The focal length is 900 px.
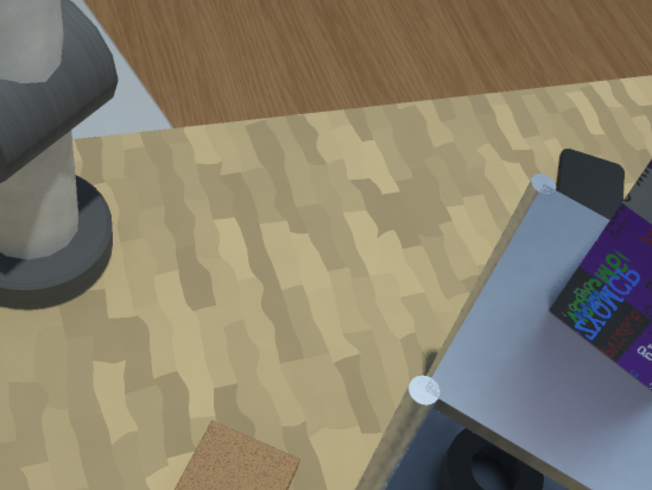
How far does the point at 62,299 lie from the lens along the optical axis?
2.463ft

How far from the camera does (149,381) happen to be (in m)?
0.730

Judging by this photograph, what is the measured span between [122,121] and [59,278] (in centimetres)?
81.5

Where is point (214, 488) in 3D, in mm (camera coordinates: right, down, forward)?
(-81, 176, 665)

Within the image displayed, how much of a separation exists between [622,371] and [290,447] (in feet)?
1.039

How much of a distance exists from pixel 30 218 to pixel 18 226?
0.043 ft

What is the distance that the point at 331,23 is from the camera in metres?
2.438

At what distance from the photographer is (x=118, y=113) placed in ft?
4.963

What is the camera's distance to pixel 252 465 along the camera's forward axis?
67.9 centimetres

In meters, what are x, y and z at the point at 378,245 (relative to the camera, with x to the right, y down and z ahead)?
(0.049, 0.001, 0.845)

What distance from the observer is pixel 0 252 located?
736 mm

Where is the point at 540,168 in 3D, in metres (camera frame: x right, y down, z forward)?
(0.229, -0.082, 0.941)

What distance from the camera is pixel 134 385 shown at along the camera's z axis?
726 millimetres

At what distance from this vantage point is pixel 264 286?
79.9cm

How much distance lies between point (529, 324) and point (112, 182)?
18.79 inches

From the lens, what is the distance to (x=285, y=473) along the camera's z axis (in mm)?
679
